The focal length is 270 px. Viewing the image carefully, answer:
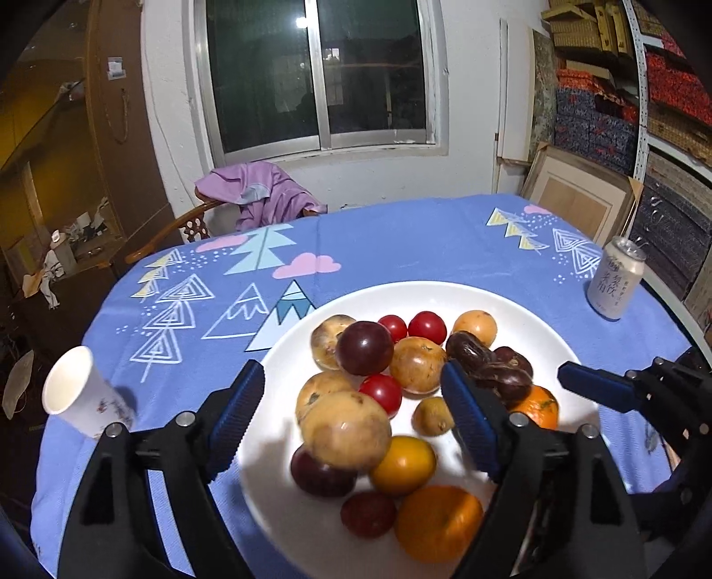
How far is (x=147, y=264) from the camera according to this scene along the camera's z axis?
1.350 feet

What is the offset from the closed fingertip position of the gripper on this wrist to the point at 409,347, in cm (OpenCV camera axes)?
(4.0, 0.3, 5.5)

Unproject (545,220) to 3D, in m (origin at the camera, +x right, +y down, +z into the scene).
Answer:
(0.367, -0.138, 0.410)

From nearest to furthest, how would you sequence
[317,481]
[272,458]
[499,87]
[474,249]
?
1. [317,481]
2. [272,458]
3. [474,249]
4. [499,87]

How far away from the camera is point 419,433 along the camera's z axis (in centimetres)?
16.7

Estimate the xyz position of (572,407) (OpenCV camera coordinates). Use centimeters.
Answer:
(16.8, 8.7, 14.4)

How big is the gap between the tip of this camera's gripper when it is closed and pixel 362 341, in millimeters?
42

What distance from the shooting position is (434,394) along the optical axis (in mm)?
187

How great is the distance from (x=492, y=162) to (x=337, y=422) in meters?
1.517

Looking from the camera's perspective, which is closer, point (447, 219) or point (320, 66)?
point (447, 219)

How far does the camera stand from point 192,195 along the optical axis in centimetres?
110.2

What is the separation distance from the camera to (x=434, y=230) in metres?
0.404

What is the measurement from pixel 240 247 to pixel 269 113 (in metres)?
1.059

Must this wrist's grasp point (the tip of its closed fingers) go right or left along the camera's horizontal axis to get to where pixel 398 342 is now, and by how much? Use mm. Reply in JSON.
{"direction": "right", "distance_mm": 35}

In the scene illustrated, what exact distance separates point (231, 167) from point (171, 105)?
520 millimetres

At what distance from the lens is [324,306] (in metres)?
0.237

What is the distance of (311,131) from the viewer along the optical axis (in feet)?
3.778

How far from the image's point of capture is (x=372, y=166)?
1179mm

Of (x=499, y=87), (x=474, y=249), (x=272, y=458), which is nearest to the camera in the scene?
(x=272, y=458)

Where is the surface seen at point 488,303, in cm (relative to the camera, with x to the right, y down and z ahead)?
(12.6, 0.9, 23.0)

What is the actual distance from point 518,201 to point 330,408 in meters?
0.566

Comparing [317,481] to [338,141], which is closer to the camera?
[317,481]

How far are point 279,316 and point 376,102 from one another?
4.145 feet

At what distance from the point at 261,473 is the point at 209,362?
0.143 m

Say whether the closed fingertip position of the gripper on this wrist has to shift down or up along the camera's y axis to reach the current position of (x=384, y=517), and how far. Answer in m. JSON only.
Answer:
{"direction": "down", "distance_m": 0.081}

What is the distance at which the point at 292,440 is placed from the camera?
0.169 metres

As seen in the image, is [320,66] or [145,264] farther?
[320,66]
